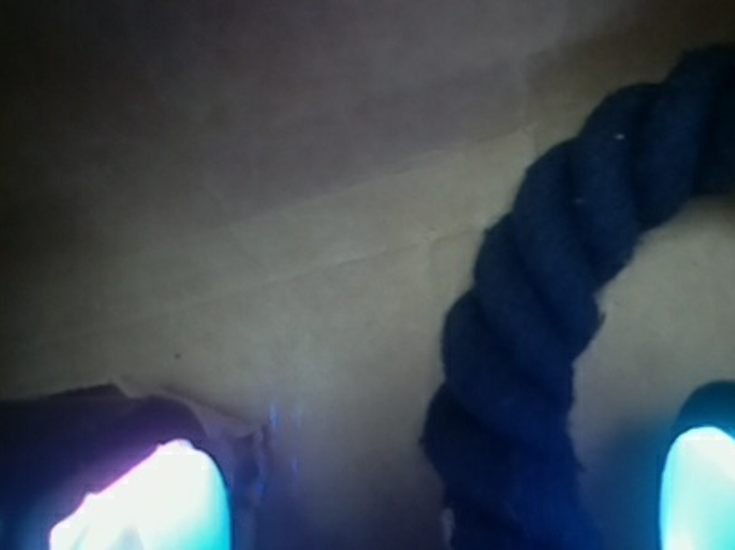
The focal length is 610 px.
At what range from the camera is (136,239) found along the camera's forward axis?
85 mm

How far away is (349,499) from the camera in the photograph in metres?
0.084

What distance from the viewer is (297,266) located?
0.282 feet

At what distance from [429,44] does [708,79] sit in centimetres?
3.4

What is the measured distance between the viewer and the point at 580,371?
0.278 feet

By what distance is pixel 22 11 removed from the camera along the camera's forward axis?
0.062m

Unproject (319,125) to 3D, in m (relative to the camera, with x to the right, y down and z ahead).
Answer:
(-0.006, -0.020, 0.080)

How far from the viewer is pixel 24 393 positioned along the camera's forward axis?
3.38 inches

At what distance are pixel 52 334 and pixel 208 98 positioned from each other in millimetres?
40

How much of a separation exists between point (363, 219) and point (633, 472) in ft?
0.171

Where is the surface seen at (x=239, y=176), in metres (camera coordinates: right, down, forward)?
(-0.017, -0.013, 0.083)

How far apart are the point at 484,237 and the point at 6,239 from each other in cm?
6.4

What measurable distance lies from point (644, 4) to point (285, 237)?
5.9 centimetres

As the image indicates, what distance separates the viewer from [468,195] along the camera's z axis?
3.35 inches

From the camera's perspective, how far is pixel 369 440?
0.276ft

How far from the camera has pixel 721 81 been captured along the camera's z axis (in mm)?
65

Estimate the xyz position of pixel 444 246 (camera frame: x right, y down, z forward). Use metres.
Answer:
(0.011, -0.004, 0.085)
